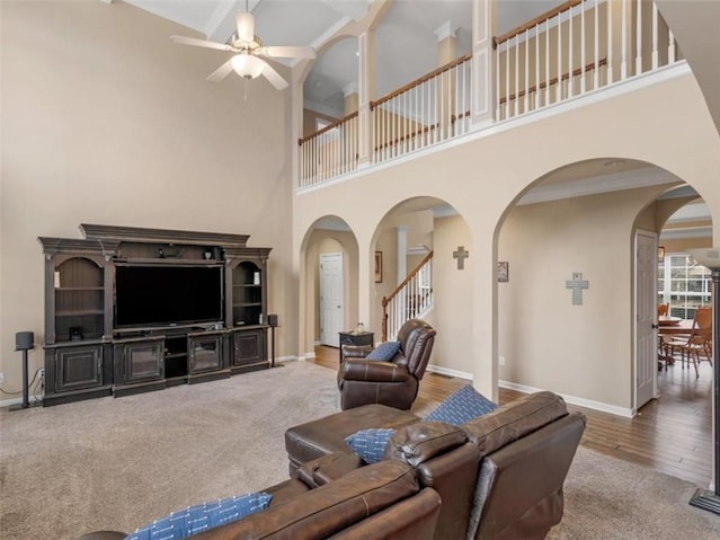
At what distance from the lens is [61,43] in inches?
199

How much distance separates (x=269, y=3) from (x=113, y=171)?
3.21m

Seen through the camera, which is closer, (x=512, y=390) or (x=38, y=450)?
(x=38, y=450)

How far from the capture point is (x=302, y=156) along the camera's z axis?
7158 mm

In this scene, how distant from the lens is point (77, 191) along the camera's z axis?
517 cm

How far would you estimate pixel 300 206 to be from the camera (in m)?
7.12

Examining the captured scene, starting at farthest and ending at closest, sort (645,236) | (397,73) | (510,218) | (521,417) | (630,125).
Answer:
(397,73)
(510,218)
(645,236)
(630,125)
(521,417)

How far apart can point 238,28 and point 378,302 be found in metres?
6.17

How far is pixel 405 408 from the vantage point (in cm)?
421

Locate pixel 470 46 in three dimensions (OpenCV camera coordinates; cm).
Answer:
(177, -358, 638)

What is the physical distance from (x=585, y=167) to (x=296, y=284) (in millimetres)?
4896

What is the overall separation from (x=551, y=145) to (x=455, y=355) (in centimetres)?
352

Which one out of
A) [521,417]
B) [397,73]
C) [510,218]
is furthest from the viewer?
[397,73]

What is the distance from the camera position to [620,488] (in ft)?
9.14

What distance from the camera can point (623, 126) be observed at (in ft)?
10.5

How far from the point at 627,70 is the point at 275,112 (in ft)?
17.9

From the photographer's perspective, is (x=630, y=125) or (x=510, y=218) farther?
(x=510, y=218)

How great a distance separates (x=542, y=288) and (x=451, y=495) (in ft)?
13.8

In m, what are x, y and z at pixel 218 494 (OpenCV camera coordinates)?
(-0.97, 1.54, 2.73)

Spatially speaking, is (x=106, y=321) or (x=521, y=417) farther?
(x=106, y=321)

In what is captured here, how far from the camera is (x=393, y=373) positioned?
405 centimetres

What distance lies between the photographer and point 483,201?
13.6 ft

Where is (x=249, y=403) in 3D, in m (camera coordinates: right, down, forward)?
(-1.30, 1.57, 4.68)
